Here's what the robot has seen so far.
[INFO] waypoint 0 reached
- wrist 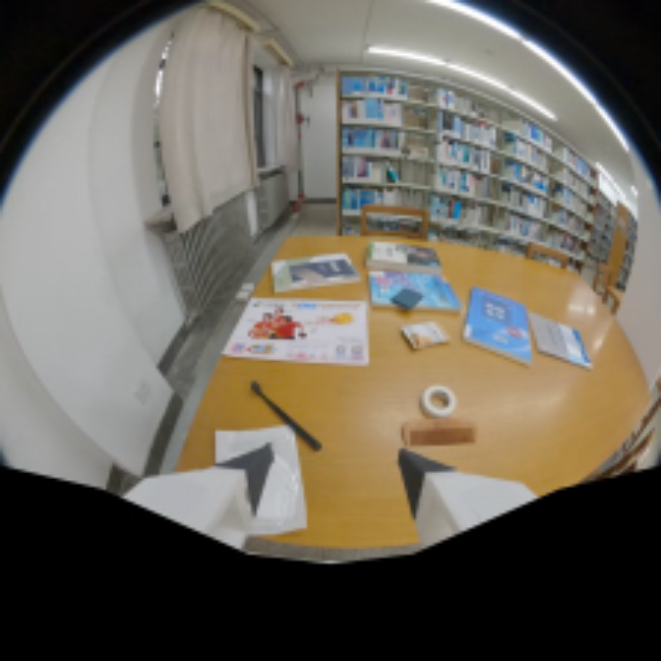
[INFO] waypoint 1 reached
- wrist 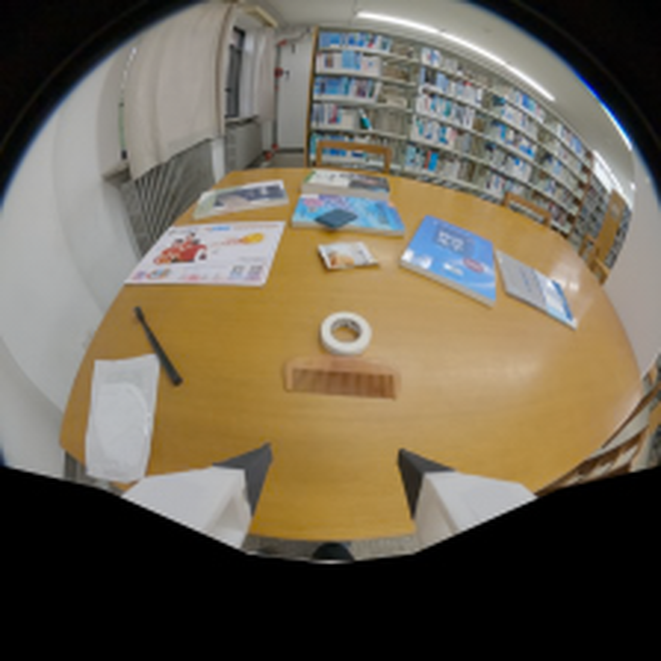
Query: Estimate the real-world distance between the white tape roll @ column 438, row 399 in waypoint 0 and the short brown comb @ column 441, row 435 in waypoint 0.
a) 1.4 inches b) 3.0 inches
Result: b
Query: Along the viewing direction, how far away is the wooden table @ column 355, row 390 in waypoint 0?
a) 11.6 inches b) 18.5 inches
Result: b
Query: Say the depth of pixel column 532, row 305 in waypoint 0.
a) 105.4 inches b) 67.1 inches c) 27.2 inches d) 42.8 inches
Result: c
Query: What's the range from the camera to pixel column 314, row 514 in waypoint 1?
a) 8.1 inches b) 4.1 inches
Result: a
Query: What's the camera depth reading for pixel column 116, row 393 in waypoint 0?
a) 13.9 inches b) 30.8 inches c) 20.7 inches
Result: b
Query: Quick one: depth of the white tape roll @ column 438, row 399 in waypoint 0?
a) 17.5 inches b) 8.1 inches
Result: a
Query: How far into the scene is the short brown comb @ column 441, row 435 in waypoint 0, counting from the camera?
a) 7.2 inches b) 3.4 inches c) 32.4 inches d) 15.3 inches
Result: d
